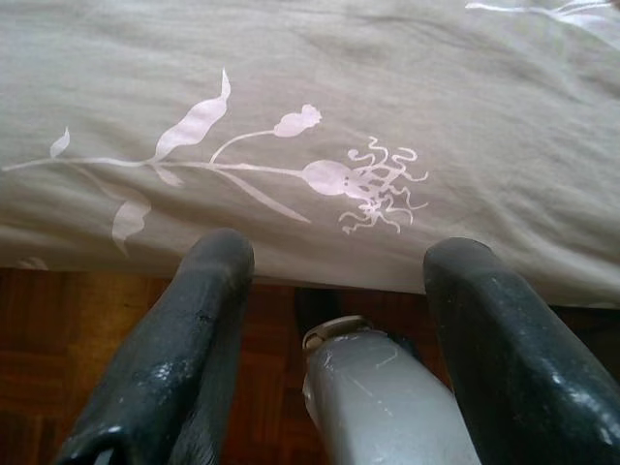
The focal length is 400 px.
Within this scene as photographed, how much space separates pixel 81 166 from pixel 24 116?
47 mm

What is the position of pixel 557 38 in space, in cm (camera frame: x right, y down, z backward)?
(15.4, -12.3, -25.1)

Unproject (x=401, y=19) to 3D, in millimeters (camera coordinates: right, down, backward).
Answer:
(55, -134, -251)

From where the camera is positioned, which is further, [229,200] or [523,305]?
[229,200]

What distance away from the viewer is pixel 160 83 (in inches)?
9.77

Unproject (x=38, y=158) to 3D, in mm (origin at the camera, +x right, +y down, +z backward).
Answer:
(-174, -45, -247)

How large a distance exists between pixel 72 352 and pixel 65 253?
1.842ft

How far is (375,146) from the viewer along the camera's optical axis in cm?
24.7

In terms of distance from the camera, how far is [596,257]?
0.853 ft

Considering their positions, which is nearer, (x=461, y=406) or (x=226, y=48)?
(x=461, y=406)

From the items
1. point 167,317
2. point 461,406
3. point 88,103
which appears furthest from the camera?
point 88,103

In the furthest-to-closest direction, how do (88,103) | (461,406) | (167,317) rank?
(88,103) → (461,406) → (167,317)

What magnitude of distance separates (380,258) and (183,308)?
20.6cm

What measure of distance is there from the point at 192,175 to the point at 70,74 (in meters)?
0.102

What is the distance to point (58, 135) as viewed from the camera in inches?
9.69

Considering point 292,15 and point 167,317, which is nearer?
point 167,317

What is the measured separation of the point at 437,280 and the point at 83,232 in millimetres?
250

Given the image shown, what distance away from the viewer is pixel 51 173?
0.248 m

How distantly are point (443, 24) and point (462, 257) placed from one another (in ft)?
0.705

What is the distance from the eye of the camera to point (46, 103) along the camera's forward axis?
247 mm

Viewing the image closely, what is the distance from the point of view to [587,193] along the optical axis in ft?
0.817

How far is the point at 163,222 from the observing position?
257 mm

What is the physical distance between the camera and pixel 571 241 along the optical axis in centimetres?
25.5
